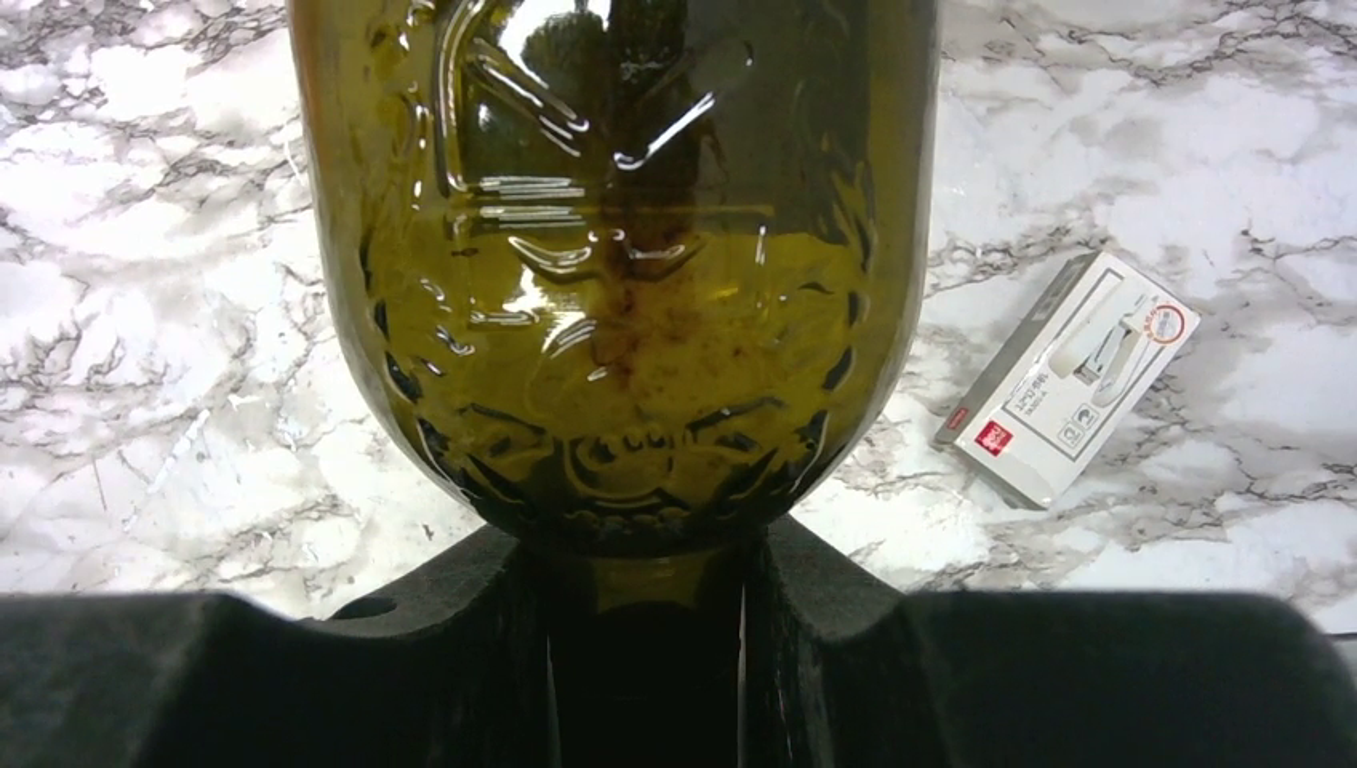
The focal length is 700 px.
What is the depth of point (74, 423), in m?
0.391
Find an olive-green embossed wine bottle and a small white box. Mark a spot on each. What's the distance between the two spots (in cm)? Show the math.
Olive-green embossed wine bottle: pixel (620, 175), depth: about 6.9 cm
Small white box: pixel (1095, 343), depth: about 30.8 cm
Difference across the image: about 19.1 cm
Depth difference = 30.8 - 6.9 = 23.9 cm
Distance = sqrt(difference across the image^2 + depth difference^2) = sqrt(19.1^2 + 23.9^2) = 30.6 cm
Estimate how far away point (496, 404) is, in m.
0.078
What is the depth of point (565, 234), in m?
0.071
